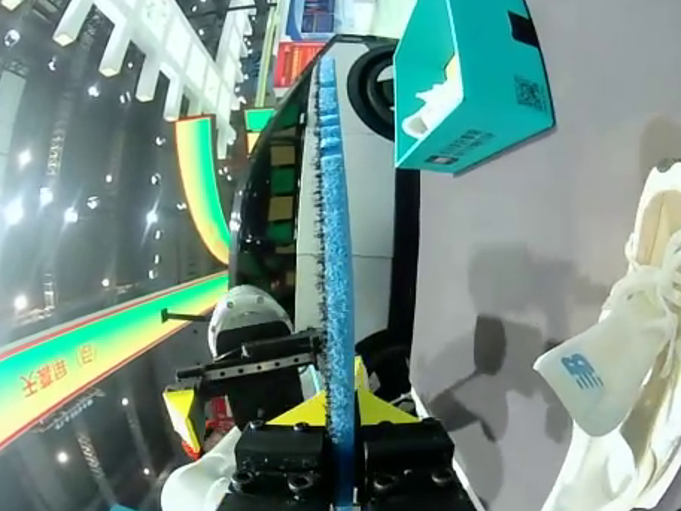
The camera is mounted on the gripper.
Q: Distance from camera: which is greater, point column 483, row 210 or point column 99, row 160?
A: point column 99, row 160
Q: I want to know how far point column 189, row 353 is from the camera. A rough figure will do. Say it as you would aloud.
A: six hundred thirty-three centimetres
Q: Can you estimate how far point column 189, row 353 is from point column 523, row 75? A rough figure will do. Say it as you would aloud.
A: seven hundred forty-four centimetres
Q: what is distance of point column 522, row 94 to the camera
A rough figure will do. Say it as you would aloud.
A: thirty-one centimetres
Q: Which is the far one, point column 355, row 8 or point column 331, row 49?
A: point column 355, row 8
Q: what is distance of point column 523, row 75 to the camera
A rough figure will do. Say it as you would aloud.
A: thirty-one centimetres
